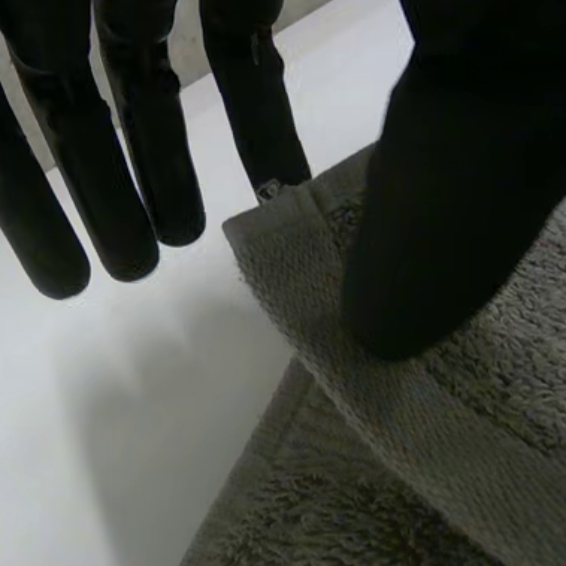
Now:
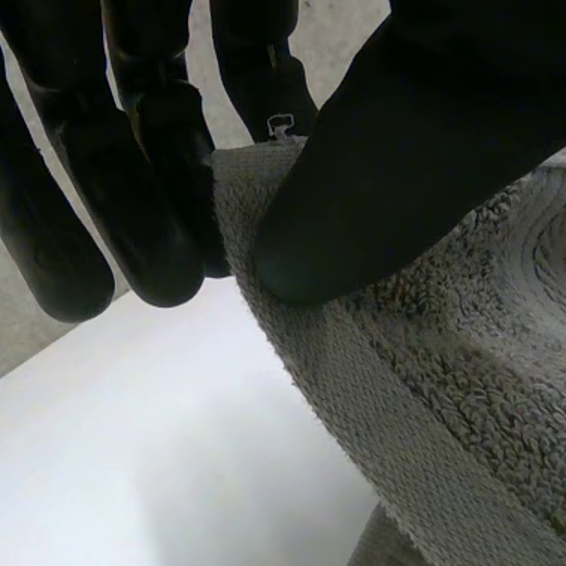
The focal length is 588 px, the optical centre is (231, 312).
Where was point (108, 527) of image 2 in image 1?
out of view
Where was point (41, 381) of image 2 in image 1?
out of view
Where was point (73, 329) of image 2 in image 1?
out of view
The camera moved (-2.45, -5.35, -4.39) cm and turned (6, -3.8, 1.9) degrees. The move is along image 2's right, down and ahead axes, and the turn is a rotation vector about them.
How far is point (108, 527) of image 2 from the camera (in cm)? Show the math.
Match in image 1: out of view, so can't triangulate
Depth by eye ≈ 29.3 cm
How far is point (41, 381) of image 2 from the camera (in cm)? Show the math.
Match in image 1: out of view, so can't triangulate
Depth by eye ≈ 53.6 cm
